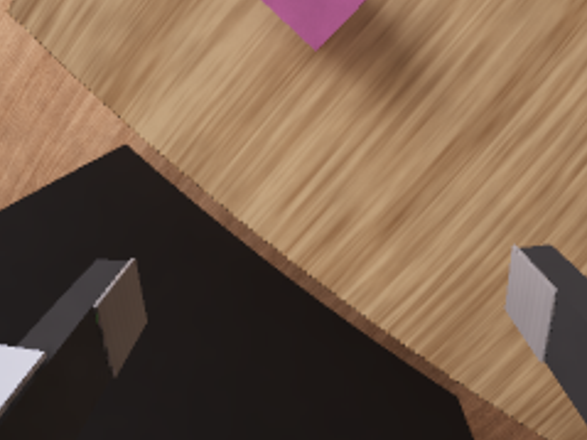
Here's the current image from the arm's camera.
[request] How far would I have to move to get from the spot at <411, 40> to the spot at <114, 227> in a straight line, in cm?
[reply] Approximately 73.0 centimetres.
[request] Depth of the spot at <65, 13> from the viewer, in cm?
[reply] Approximately 32.2 centimetres.
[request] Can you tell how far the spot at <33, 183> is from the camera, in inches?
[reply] Approximately 49.7 inches.
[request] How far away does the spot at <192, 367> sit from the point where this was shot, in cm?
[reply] Approximately 76.1 centimetres.
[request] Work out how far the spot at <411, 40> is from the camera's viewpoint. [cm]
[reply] Approximately 31.8 centimetres.
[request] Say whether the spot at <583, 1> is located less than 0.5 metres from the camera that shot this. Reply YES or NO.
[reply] YES.
